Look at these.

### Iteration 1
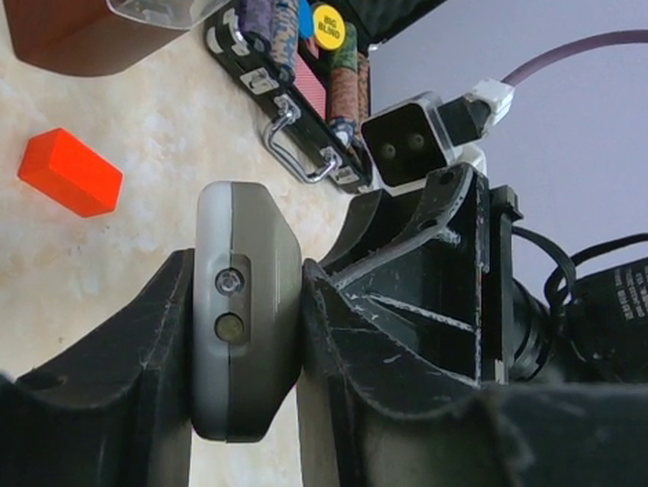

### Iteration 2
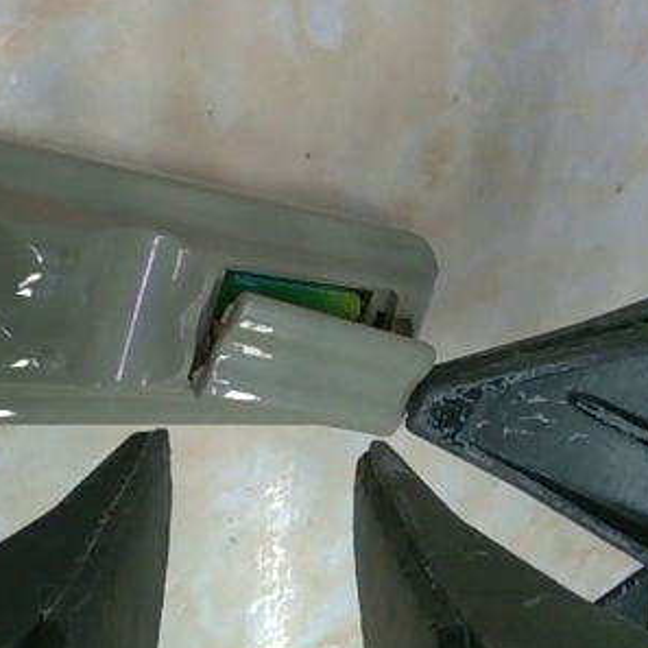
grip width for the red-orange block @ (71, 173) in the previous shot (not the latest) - 35 mm
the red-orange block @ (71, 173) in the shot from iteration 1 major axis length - 57 mm
